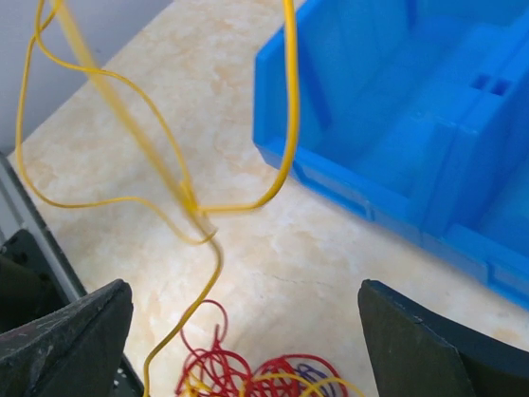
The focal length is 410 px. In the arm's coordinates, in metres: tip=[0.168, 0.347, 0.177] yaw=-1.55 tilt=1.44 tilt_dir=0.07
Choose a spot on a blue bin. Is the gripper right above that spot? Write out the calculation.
Blue bin: at (401, 57)
Where the gripper would land: (336, 379)
Gap right in the picture ≈ 0.094 m
Gap up in the picture ≈ 0.279 m
Picture right, in the arm's axes = (cos(yaw), sin(yaw)) = (cos(-1.55), sin(-1.55)) = (0.021, -1.000)
Picture up, in the arm's axes = (-sin(yaw), cos(yaw)) = (1.000, 0.021)
Move = gap right × picture right + gap up × picture up = 0.094 × (0.021, -1.000) + 0.279 × (1.000, 0.021) = (0.281, -0.088) m
Goal = tip + move = (0.168, 0.347) + (0.281, -0.088) = (0.449, 0.259) m
Length of the move = √(0.281² + (-0.088)²) = 0.294 m
Lined up (within 0.02 m)? 0.294 ≥ 0.02, so no
